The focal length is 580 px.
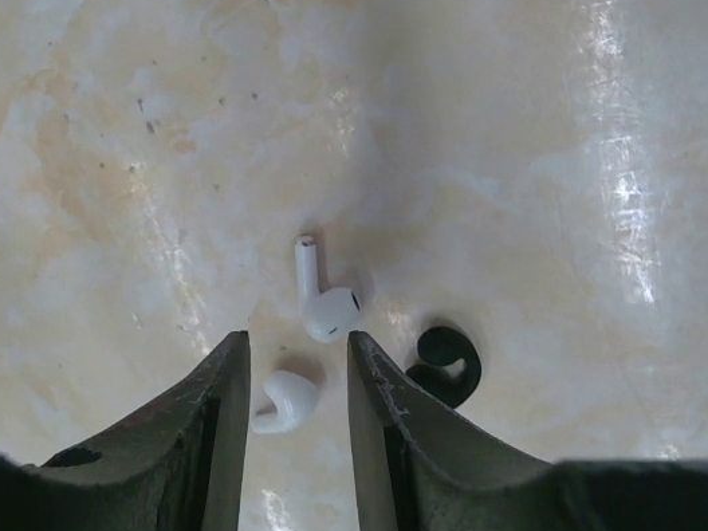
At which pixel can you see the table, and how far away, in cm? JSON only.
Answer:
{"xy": [15, 98], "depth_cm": 17.5}

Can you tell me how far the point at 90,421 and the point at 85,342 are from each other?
0.035 metres

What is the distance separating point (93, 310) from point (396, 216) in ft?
0.369

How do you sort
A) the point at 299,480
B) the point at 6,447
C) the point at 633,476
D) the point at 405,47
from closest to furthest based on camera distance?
the point at 633,476 → the point at 405,47 → the point at 299,480 → the point at 6,447

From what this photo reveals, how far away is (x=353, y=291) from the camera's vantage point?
7.05 inches

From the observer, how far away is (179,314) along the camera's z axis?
0.633 ft

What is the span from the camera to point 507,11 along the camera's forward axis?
14.5cm

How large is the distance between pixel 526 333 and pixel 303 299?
67mm

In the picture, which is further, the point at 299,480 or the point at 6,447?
the point at 6,447

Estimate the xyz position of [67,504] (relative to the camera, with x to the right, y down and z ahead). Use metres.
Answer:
(-0.021, 0.018, 0.041)

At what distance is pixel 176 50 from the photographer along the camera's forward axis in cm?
16.2

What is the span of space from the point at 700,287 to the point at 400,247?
0.267 ft

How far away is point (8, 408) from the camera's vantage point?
0.223 m

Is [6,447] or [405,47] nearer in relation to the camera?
[405,47]

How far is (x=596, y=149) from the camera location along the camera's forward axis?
0.504 ft

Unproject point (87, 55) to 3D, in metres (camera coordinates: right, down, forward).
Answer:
(-0.079, -0.063, 0.166)

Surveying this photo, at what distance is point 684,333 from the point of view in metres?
0.167

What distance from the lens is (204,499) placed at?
3.11 inches
